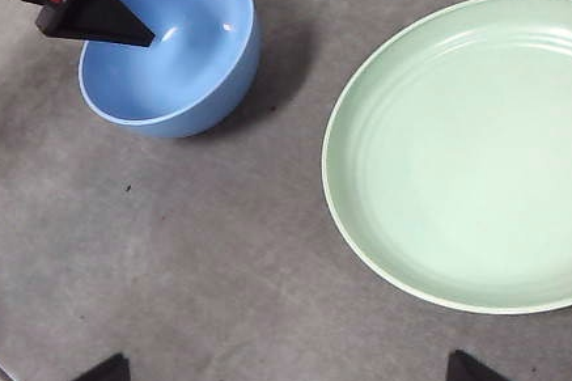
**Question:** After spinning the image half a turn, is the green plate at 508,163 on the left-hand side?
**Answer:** Yes

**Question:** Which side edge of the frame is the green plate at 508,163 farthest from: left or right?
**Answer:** Left

